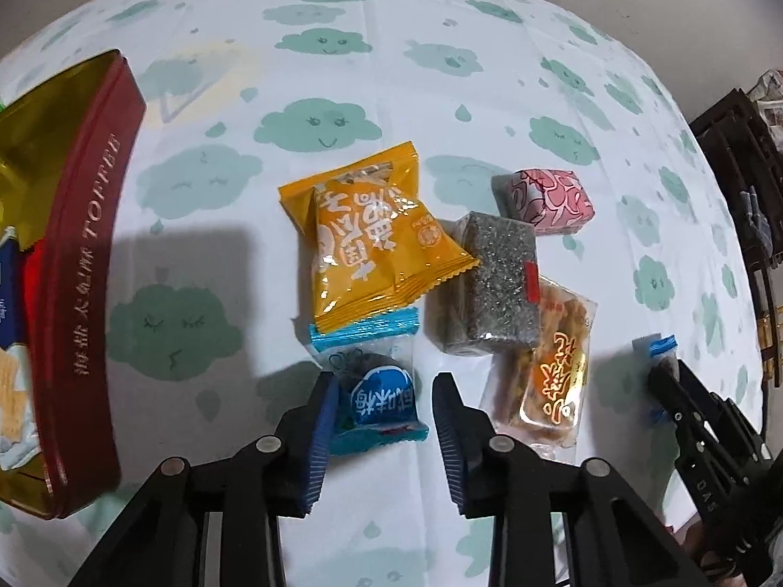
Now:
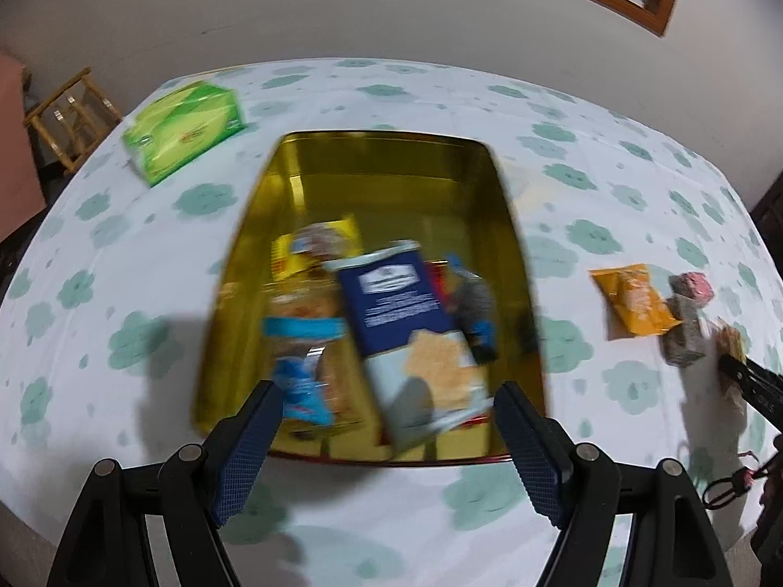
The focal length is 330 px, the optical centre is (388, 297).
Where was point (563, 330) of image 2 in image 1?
[189, 306]
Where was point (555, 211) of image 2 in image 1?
[257, 97]
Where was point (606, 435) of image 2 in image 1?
hidden
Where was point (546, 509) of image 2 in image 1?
on the gripper
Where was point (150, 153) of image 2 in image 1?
out of view
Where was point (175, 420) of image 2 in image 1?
out of view
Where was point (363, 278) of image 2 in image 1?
out of view
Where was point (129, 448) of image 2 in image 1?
out of view
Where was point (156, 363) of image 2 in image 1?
out of view
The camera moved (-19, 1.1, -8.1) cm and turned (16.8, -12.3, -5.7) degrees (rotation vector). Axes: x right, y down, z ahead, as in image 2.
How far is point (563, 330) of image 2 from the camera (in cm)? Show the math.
In image 1: (189, 306)
Lens distortion: too large to triangulate
Depth by eye: about 21.7 cm
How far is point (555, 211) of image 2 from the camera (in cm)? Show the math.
In image 1: (257, 97)
Lens distortion: too large to triangulate
Depth by eye: about 27.9 cm
